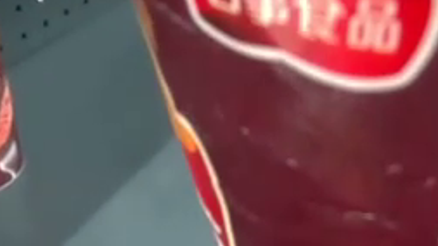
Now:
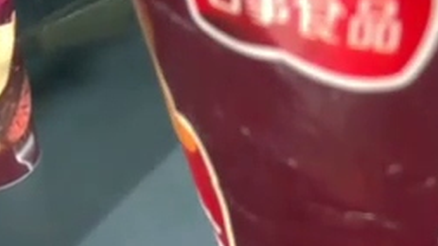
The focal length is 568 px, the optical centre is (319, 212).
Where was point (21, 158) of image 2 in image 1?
[4, 166]
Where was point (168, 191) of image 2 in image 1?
[152, 197]
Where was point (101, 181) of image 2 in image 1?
[85, 188]
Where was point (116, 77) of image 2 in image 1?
[102, 87]
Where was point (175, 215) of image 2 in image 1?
[158, 220]
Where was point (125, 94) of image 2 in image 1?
[110, 103]
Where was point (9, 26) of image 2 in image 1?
out of view
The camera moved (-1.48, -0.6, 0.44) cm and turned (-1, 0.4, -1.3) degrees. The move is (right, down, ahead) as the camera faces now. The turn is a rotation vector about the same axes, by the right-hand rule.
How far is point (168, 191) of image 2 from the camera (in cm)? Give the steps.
Same point in image 1: (152, 197)
Lens distortion: small
With the camera's turn undone = (152, 197) rotated by (1, -0.4, 1.3) degrees = (148, 183)
Parallax in x = 148 - 168 = -20 px
Pixels from centre = 148 - 319 = -171 px
Depth = (focal length * move right - pixels from centre * move ahead) / parallax = (568 * (-1.48) - (-171) * 0.44) / (-20) = (-840.64 - (-75.24)) / (-20) = -765.4 / (-20) = 38.3 cm
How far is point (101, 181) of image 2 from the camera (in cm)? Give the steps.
Same point in image 1: (85, 188)
Lens distortion: small
With the camera's turn undone = (85, 188) rotated by (1, -0.4, 1.3) degrees = (81, 173)
Parallax in x = 81 - 101 = -20 px
Pixels from centre = 81 - 319 = -238 px
Depth = (focal length * move right - pixels from centre * move ahead) / parallax = (568 * (-1.48) - (-238) * 0.44) / (-20) = (-840.64 - (-104.72)) / (-20) = -735.92 / (-20) = 36.8 cm
